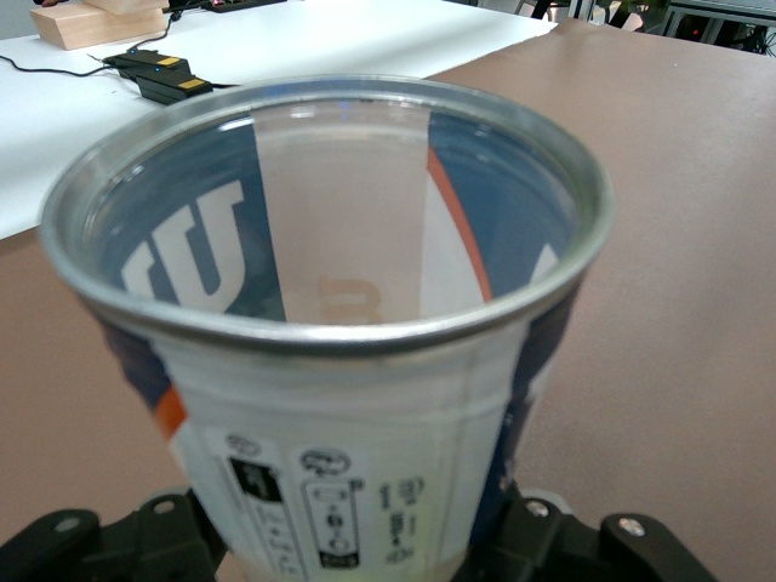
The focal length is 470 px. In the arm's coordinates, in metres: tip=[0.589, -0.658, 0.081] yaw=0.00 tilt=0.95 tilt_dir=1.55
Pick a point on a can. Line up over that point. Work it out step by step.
Can: pixel (334, 365)
Spot straight below the gripper: (365, 562)
Error right in the image ~ 0.000 m
Error up in the image ~ -0.042 m (measured in the arm's xy plane; from this camera angle, the point appears above the landing spot)
Image right, in the arm's axes = (cos(yaw), sin(yaw)) = (cos(0.00), sin(0.00)) = (1.000, 0.000)
Image up, in the arm's axes = (-sin(yaw), cos(yaw)) = (0.000, 1.000)
Move = error right * image right + error up * image up = 0.000 * (1.000, 0.000) + (-0.042) * (0.000, 1.000) = (0.000, -0.042) m
Goal = tip + move = (0.589, -0.658) + (0.000, -0.042) = (0.589, -0.700) m
Length of the move = sqrt(0.000**2 + (-0.042)**2) = 0.042 m
Lined up before the move (within 0.02 m)? 0.042 >= 0.02, so no
